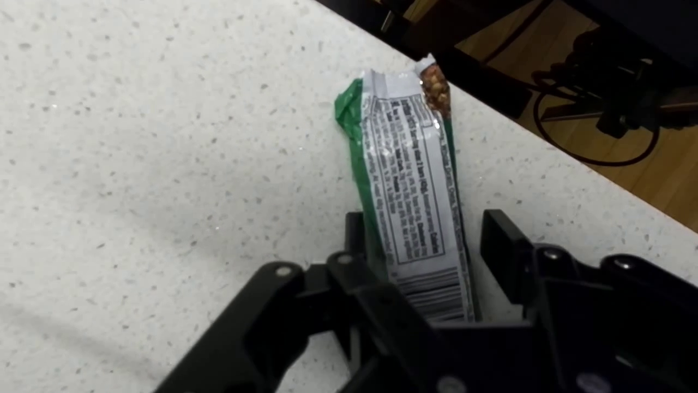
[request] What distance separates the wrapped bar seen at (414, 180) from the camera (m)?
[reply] 0.153 metres.
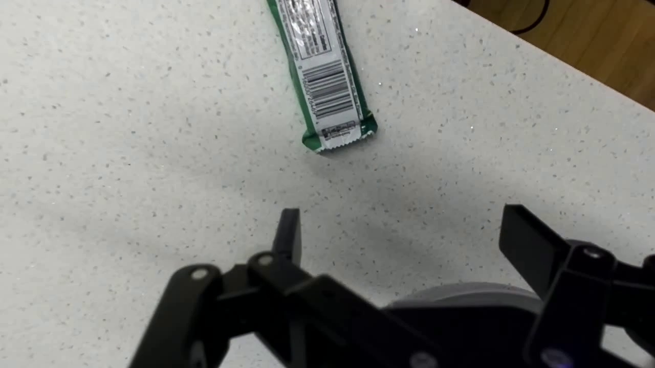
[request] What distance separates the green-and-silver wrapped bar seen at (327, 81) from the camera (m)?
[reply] 0.230 metres.
